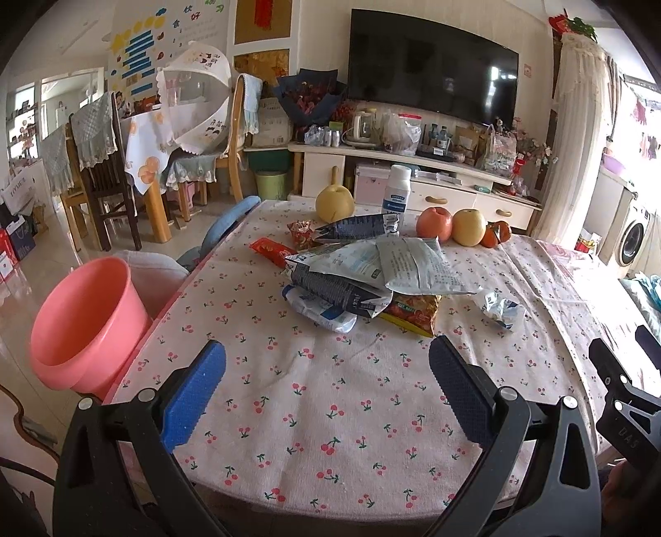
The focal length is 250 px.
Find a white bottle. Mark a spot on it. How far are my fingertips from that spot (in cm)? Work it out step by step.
Where the fingertips would meet: pixel (326, 335), depth ~ 13.1 cm
White bottle: pixel (398, 189), depth ~ 44.6 cm
Forward = object depth - fingertip depth = 44.6 - 13.1 = 31.5 cm
Right of the fingertips ~ 13.4 cm
Down from the fingertips ~ -18.6 cm
Total distance = sqrt(forward**2 + right**2 + down**2) = sqrt(31.5**2 + 13.4**2 + (-18.6)**2) = 39.0 cm
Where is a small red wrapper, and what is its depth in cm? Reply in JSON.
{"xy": [269, 248], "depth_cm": 38.3}
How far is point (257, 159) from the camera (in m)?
1.494
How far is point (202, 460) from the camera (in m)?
0.155
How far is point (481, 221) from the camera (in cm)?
44.5
